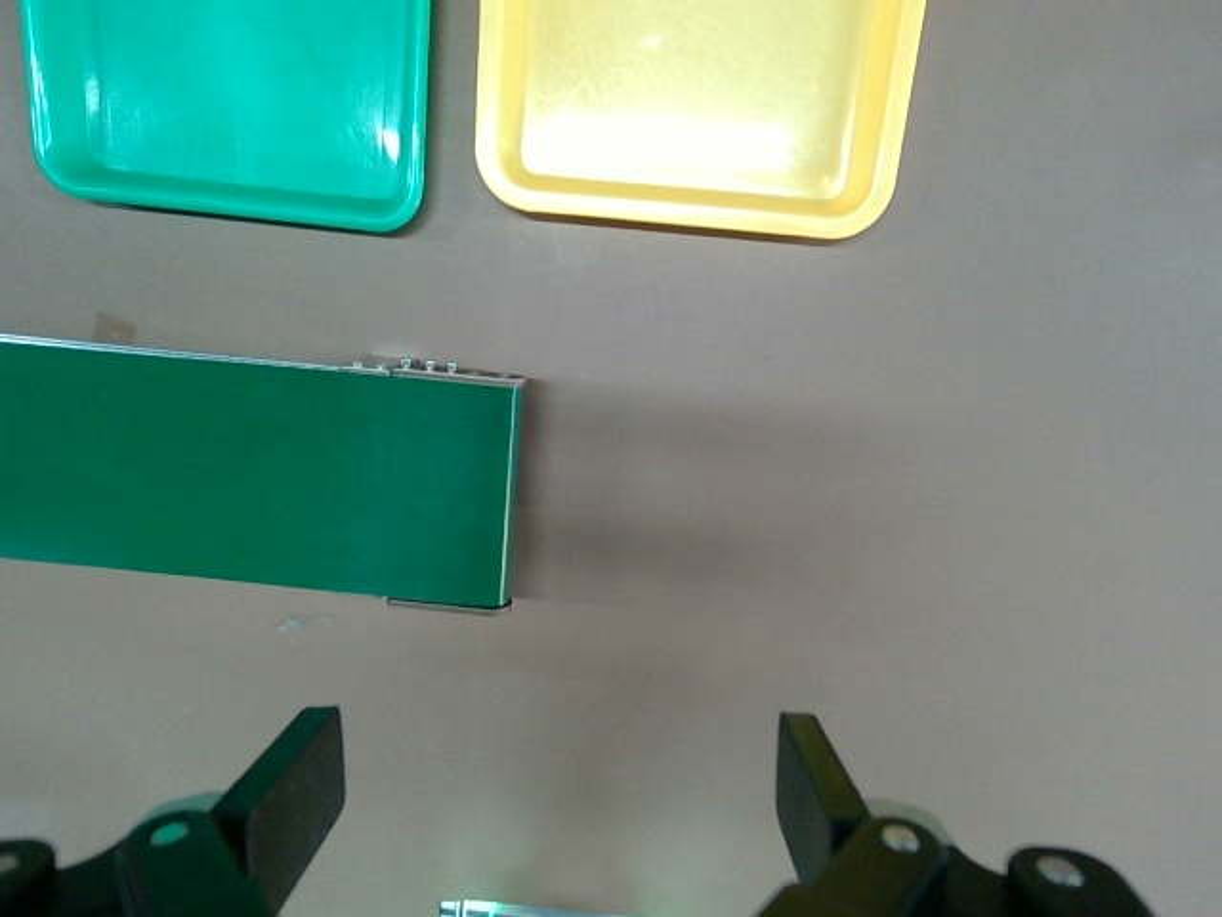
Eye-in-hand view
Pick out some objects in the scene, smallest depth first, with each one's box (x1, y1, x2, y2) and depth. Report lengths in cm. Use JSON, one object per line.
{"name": "yellow plastic tray", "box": [475, 0, 924, 239], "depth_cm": 47.5}
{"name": "green plastic tray", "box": [0, 334, 523, 611], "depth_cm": 47.6}
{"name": "green plastic tray", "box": [21, 0, 430, 231], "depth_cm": 48.3}

